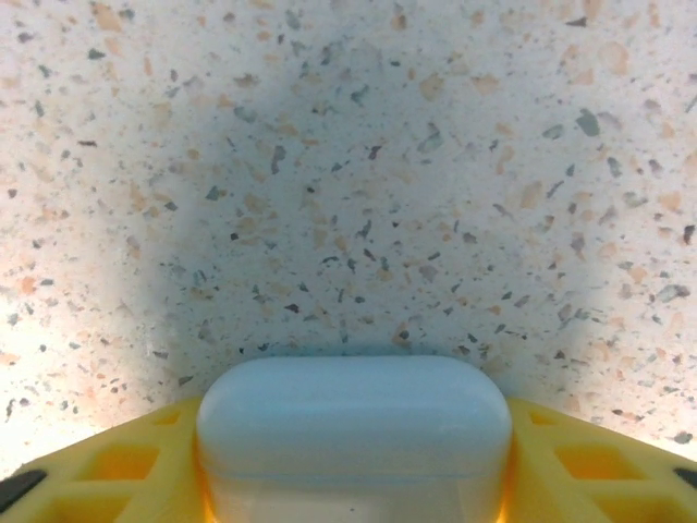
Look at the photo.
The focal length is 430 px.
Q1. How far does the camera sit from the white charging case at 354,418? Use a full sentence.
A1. In this image, the depth of the white charging case at 354,418 is roughly 7.2 cm.

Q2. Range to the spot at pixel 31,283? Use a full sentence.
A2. The camera is separated from the spot at pixel 31,283 by 8.6 cm.

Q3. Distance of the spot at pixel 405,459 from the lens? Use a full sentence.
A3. The spot at pixel 405,459 has a depth from the camera of 7.2 cm.

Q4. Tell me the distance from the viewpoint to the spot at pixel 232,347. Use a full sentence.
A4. Measured from the camera, the spot at pixel 232,347 is 8.9 cm away.

